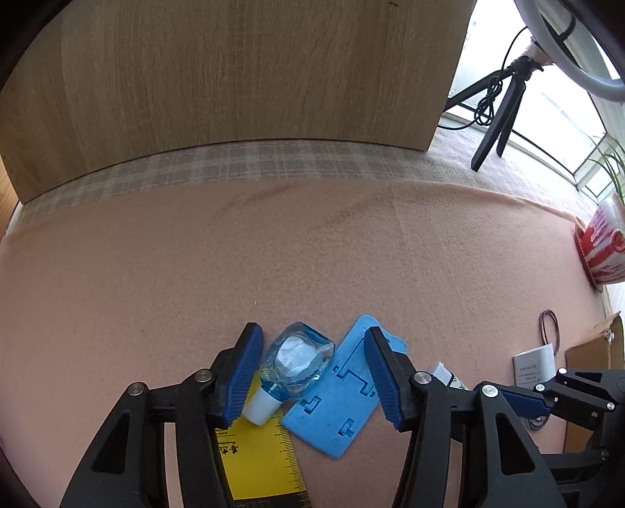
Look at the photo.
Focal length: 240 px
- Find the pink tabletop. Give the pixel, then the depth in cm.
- x=274, y=254, 14.6 centimeters
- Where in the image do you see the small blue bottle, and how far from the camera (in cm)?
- x=296, y=362, 10.5 centimeters
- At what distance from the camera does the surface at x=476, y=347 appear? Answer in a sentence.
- In camera coordinates, the surface at x=476, y=347 has a depth of 13.6 centimeters.
